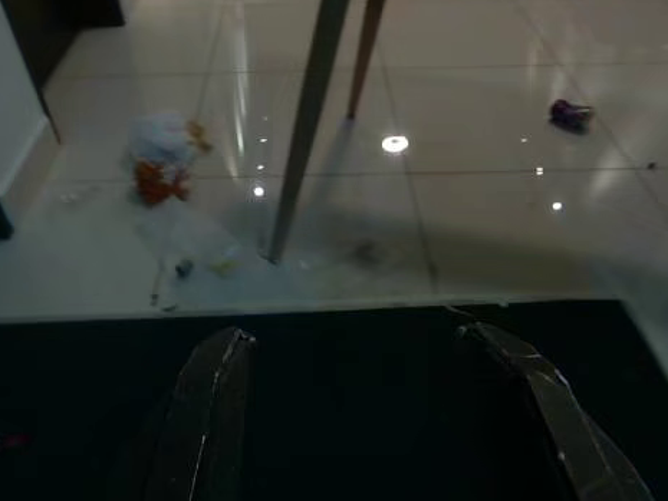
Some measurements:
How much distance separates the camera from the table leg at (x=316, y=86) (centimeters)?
91.7
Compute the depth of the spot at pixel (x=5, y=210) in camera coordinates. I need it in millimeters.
1140
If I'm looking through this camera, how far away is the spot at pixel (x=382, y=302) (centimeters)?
105.9
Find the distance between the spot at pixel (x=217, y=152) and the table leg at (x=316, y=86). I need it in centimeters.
50.9
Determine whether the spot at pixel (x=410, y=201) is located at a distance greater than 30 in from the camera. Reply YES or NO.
YES
